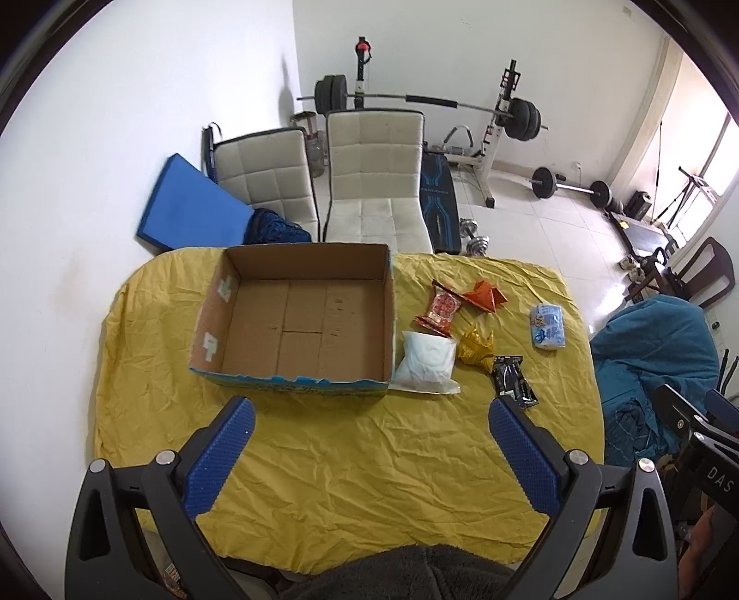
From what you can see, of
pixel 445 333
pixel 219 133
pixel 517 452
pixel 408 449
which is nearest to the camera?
pixel 517 452

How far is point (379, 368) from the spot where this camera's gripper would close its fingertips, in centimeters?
37.3

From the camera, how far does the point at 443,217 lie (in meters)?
1.544

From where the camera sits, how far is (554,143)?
1.731 meters

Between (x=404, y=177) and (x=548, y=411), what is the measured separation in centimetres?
103.7

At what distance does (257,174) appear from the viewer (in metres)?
0.918

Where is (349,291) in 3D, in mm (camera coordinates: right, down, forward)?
(-41, -44, 570)

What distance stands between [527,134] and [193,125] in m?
1.851

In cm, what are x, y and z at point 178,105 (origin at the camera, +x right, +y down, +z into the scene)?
(-61.4, -66.7, 56.3)

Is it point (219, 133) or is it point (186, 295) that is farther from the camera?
point (219, 133)

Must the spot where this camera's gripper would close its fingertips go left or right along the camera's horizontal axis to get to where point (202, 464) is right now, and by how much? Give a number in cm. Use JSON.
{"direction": "left", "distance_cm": 5.4}

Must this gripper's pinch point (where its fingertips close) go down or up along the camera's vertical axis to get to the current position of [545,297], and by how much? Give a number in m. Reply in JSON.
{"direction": "up", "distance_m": 0.071}

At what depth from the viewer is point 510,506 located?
0.372 meters

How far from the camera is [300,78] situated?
1.515 metres

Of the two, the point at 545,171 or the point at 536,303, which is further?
the point at 545,171

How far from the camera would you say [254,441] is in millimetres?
430

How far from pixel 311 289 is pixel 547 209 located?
220.0 centimetres

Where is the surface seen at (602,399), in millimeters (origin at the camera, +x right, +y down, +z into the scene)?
(758, 284, 663)

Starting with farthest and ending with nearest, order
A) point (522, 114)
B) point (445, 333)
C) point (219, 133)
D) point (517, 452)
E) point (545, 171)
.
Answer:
point (545, 171), point (522, 114), point (219, 133), point (445, 333), point (517, 452)

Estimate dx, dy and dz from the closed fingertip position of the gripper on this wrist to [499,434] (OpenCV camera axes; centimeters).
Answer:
(5.5, 1.6, -2.8)

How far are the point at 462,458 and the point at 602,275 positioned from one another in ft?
6.642

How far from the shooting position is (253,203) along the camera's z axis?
3.318 ft

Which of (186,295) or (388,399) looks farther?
(186,295)

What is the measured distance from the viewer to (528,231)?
67.96 inches

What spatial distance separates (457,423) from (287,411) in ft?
0.979

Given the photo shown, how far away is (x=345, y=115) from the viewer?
884 millimetres

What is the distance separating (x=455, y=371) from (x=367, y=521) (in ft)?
1.021
